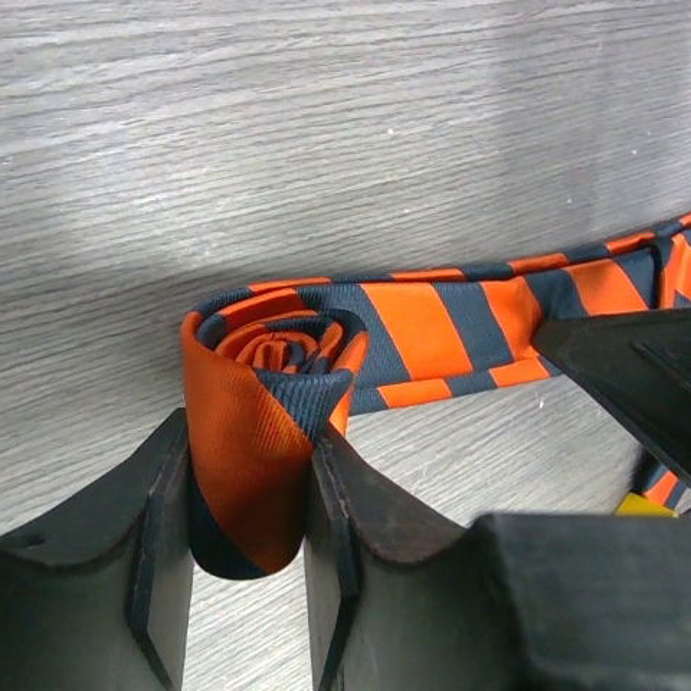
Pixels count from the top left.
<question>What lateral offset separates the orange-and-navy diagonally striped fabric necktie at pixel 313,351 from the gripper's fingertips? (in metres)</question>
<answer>0.016 m right</answer>
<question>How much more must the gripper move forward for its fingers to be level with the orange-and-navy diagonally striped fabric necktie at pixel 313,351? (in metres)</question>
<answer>0.008 m</answer>
